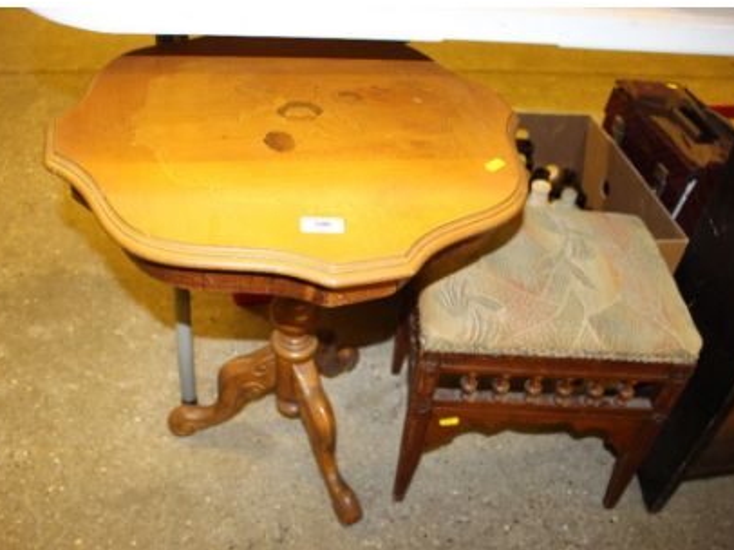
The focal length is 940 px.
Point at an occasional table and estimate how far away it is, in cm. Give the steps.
Pixel: (288, 190)
Edge pixels: (46, 161), (516, 208)
Size in the image = √((516 - 46)² + (208 - 161)²) = 472 px
True size ≈ 58.0 cm
Depth = focal length · true size / size in the image = 940 · 58.0 / 472 = 115.5 cm
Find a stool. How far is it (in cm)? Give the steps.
Pixel: (548, 339)
Edge pixels: (396, 371), (682, 303)
Size in the image = √((682 - 396)² + (371 - 303)²) = 294 px
True size ≈ 40.7 cm
Depth = focal length · true size / size in the image = 940 · 40.7 / 294 = 130.1 cm
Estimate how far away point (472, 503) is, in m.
1.518
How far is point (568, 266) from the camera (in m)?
1.331
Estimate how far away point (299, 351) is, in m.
1.430
